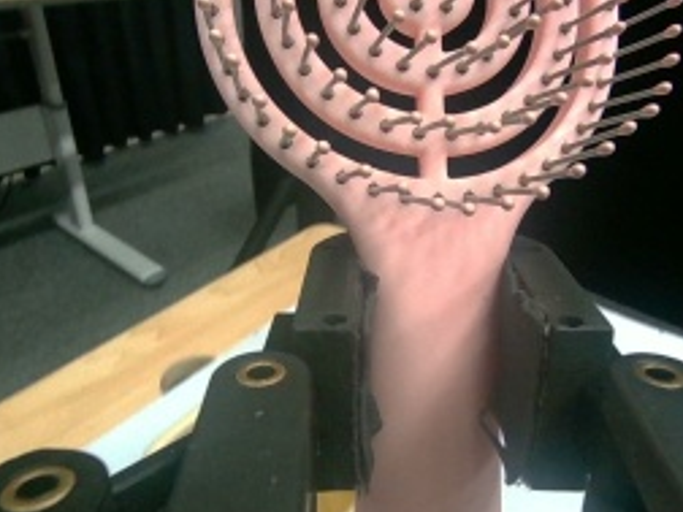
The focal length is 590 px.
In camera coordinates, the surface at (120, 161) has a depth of 2.30 meters.
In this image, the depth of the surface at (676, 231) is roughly 0.49 meters.
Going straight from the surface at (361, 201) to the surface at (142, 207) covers 2.02 meters.
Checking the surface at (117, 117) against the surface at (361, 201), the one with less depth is the surface at (361, 201).
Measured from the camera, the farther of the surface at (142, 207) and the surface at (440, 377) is the surface at (142, 207).
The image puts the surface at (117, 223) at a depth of 1.90 meters.
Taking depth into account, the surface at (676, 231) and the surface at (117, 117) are 2.20 meters apart.
